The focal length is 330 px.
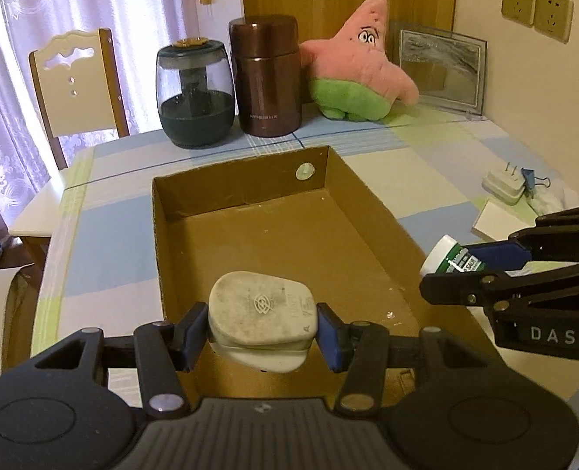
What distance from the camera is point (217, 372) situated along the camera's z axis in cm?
24.1

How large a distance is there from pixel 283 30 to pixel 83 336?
47.2 centimetres

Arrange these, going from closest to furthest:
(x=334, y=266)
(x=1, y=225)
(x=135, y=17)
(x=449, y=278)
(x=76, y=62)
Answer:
1. (x=449, y=278)
2. (x=334, y=266)
3. (x=76, y=62)
4. (x=135, y=17)
5. (x=1, y=225)

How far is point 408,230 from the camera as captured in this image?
362mm

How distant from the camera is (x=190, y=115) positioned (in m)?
0.45

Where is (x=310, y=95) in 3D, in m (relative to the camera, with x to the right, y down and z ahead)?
(0.040, -0.241, 0.530)

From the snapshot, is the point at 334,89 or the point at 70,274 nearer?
the point at 70,274

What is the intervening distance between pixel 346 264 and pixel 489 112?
562 millimetres

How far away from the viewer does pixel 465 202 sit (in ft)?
1.30

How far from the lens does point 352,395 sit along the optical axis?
0.213 ft

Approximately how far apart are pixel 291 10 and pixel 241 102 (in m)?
0.20

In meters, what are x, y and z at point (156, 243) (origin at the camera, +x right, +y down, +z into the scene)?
(-0.109, 0.007, 0.253)

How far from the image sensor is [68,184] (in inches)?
16.60

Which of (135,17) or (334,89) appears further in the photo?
(135,17)

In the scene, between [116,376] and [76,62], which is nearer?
[116,376]

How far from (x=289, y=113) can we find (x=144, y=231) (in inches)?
11.67

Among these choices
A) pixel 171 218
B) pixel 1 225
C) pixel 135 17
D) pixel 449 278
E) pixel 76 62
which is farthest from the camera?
pixel 1 225

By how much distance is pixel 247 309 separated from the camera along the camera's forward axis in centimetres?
13.3

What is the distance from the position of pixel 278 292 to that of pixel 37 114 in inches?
56.59

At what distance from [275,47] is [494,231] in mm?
394

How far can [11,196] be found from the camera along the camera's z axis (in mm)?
1164

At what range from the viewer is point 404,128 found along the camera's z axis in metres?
0.54

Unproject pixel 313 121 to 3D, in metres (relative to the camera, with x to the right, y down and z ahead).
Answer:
(0.043, -0.198, 0.548)
